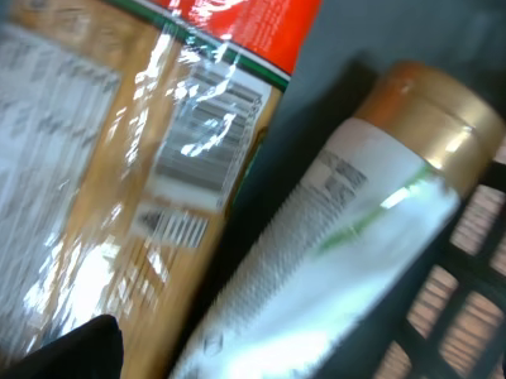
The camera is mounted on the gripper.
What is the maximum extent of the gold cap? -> Around 4.6 cm
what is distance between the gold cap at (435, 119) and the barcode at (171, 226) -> Around 8.9 cm
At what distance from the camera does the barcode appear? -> Around 12.9 cm
